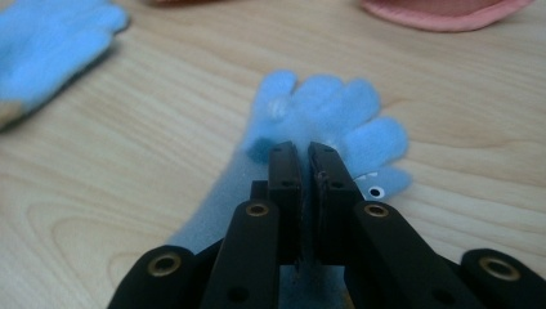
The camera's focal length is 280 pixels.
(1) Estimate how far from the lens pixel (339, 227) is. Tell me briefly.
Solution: Pixel (339, 227) sits 74 mm from the camera.
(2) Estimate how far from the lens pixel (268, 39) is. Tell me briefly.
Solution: Pixel (268, 39) sits 168 mm from the camera.
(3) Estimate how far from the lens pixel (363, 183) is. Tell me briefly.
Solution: Pixel (363, 183) sits 99 mm from the camera.
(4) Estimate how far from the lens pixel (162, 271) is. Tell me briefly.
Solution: Pixel (162, 271) sits 56 mm from the camera.
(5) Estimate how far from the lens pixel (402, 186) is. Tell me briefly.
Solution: Pixel (402, 186) sits 112 mm from the camera.
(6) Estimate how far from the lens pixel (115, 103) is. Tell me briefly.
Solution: Pixel (115, 103) sits 143 mm from the camera.
